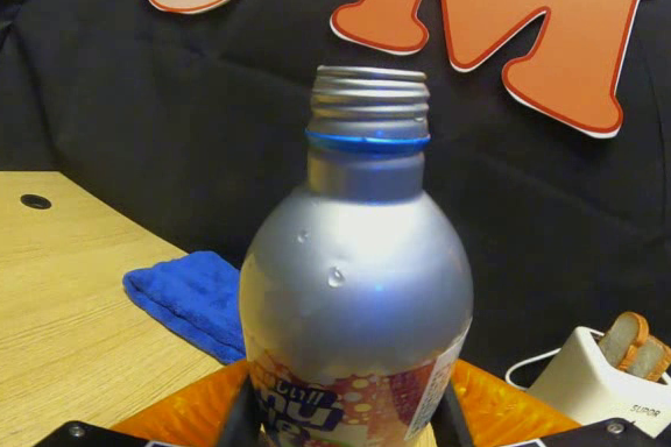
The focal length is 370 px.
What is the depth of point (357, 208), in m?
0.080
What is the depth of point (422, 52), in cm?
40.0
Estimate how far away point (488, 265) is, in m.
0.425
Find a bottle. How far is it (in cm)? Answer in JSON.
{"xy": [357, 283], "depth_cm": 7.4}
